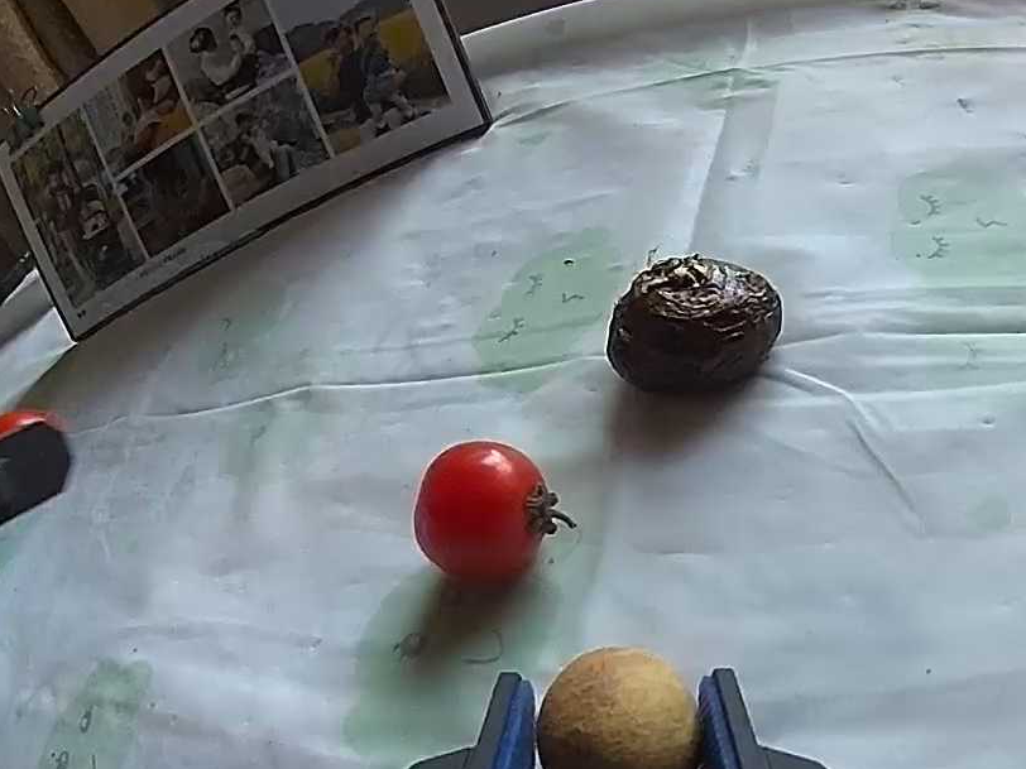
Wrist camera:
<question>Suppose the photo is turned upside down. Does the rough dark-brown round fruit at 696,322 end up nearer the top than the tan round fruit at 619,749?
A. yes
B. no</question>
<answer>B</answer>
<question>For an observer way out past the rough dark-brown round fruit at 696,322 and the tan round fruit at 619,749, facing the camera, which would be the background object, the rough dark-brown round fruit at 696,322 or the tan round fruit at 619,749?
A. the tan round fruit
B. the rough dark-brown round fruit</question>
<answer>A</answer>
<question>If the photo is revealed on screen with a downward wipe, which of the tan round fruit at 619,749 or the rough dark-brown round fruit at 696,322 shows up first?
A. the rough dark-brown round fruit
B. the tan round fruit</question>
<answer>A</answer>
